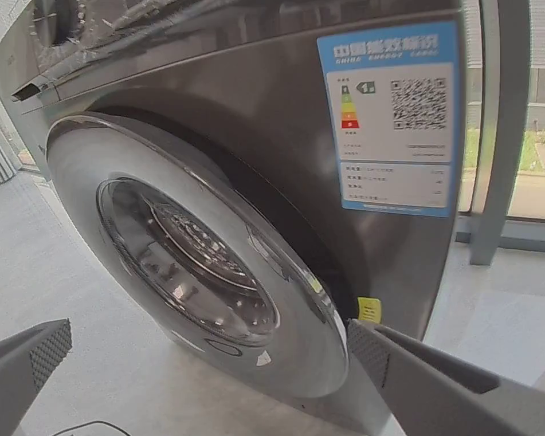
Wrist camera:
Query: Tell me the distance from the viewpoint to the surface at (85, 164). Report lengths in inches. Round it. Answer in JSON.
Result: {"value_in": 12}
Query: please estimate depth for the surface at (39, 288)
Report lengths in inches. Round it. Answer in JSON.
Result: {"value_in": 42}
Query: The door at (192, 259) is how far from the camera? Report lengths in inches. Round it. Answer in JSON.
Result: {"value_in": 21}
Query: How much distance separates the camera from the surface at (98, 82)? Report lengths in inches. Round it. Answer in JSON.
Result: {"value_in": 9}
Query: I need to know: is the surface at (137, 318) nearer the camera than the surface at (435, 337) is? Answer in JSON.
Result: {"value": false}
Query: From the camera's point of view, which is nearer: the surface at (57, 158) or the surface at (281, 162)? Answer in JSON.
Result: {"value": "surface at (281, 162)"}
